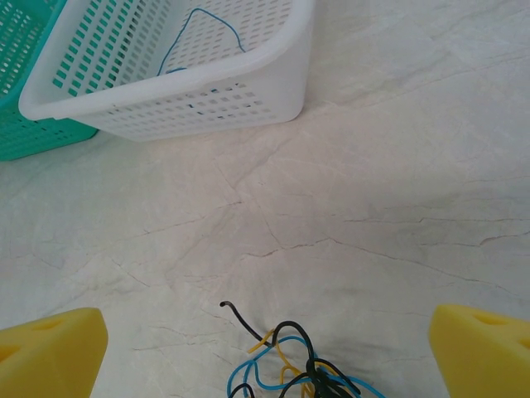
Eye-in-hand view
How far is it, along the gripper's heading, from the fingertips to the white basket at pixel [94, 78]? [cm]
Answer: Approximately 28.2cm
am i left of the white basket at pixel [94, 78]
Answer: No
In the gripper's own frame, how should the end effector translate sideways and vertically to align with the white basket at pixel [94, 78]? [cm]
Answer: Left 17.3cm / up 3.8cm
